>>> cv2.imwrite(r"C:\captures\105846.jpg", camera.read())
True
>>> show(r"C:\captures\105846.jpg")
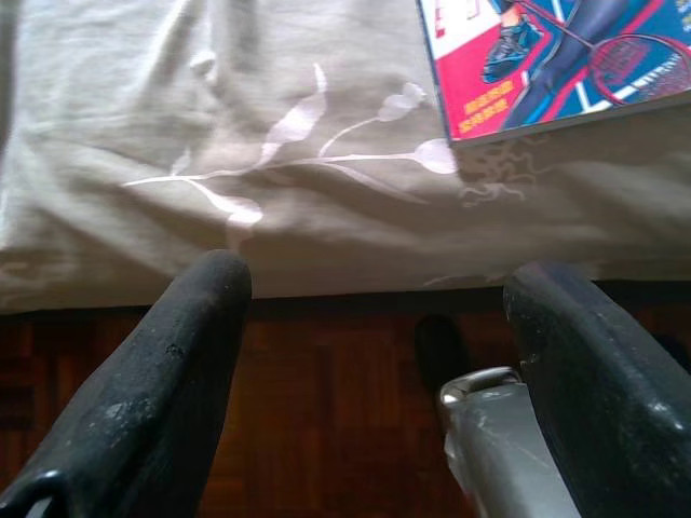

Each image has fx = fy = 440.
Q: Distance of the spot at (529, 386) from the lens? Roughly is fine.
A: 9 cm.
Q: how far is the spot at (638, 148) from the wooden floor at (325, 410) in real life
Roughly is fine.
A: 63 cm.
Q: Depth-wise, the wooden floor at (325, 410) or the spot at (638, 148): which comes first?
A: The spot at (638, 148).
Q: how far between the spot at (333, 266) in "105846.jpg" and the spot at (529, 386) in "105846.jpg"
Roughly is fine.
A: 21 cm.
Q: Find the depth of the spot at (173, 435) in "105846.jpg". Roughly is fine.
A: 6 cm.
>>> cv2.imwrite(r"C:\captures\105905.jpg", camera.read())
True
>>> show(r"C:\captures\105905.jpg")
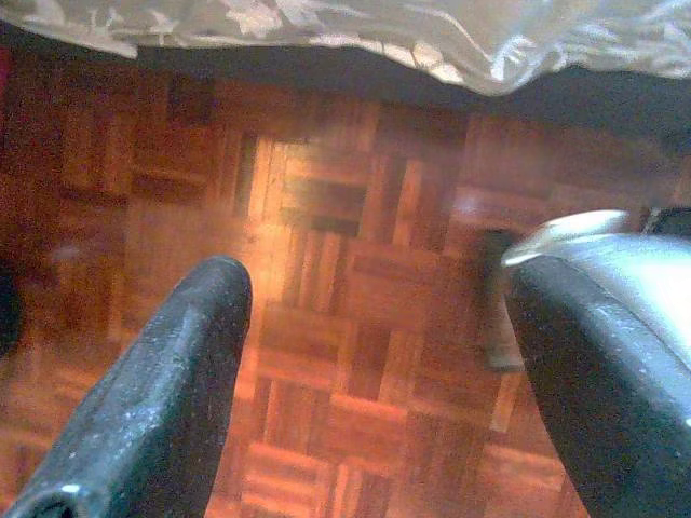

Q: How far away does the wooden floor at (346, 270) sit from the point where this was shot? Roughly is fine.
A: 68 cm.
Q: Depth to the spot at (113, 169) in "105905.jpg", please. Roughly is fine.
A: 71 cm.
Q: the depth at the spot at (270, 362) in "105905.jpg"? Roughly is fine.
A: 73 cm.
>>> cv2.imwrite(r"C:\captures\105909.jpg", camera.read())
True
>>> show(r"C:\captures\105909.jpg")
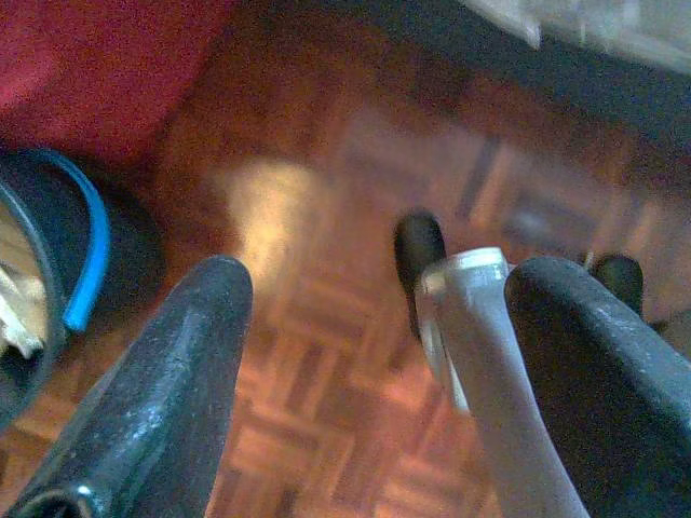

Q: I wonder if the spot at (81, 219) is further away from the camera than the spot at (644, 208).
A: No.
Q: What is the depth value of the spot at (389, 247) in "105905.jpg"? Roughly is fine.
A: 67 cm.
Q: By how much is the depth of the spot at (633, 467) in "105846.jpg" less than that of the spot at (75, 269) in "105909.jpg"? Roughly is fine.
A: 33 cm.
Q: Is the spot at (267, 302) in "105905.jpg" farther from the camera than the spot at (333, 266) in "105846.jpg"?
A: Yes.
